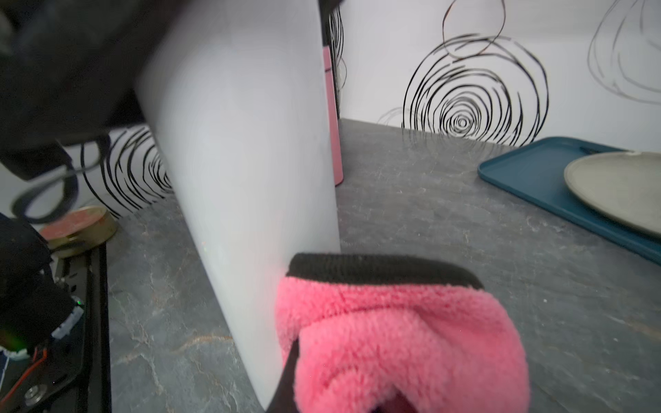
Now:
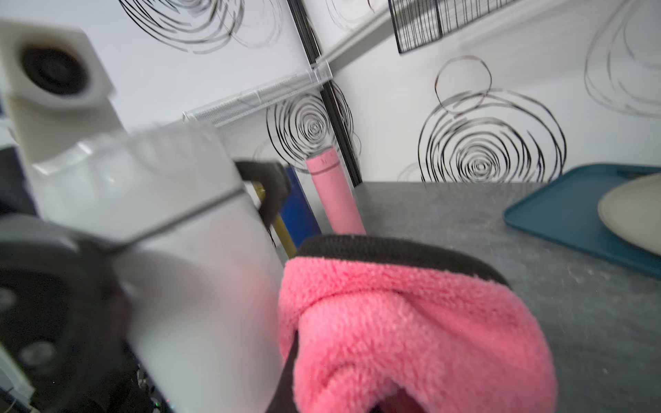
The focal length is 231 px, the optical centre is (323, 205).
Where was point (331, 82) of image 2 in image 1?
out of view
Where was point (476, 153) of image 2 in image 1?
[462, 107]
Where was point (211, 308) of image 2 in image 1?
moved
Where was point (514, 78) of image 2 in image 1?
[526, 28]
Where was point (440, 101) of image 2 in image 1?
[444, 39]
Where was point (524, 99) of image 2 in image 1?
[527, 55]
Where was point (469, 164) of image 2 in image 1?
[452, 118]
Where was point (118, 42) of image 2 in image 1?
out of view
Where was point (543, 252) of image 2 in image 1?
[508, 204]
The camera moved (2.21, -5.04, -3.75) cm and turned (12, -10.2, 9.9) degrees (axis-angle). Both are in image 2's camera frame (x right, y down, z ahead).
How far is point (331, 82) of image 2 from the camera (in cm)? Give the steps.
Match in image 1: out of view, so can't triangulate
Depth ≈ 82.7 cm
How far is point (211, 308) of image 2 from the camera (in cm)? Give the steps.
Match in image 1: it moved, so can't triangulate
Depth ≈ 7.9 cm
